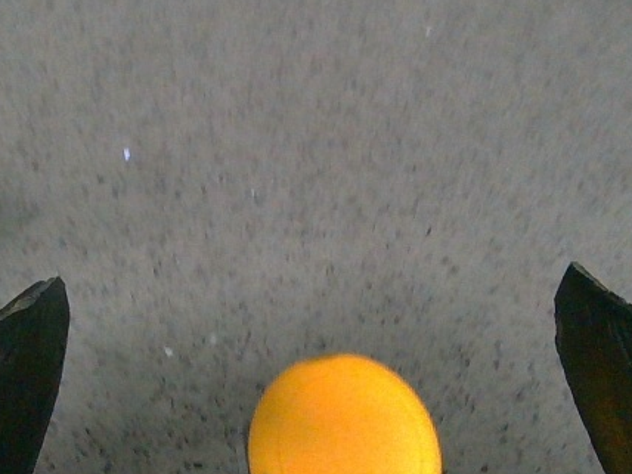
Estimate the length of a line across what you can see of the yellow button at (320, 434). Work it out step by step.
Actual size ≈ 3.8 cm
Edge pixels: (250, 434), (436, 434)
Size in the image = 436 - 250 = 186 px
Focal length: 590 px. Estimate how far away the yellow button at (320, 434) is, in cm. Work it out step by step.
Depth = focal length · actual size / size in the image = 590 · 3.8 / 186 = 12.1 cm
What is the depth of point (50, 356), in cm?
9.1
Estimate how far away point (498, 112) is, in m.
0.284
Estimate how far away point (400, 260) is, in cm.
22.6
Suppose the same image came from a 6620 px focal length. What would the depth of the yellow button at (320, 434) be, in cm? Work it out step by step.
Depth = focal length · actual size / size in the image = 6620 · 3.8 / 186 = 135.2 cm
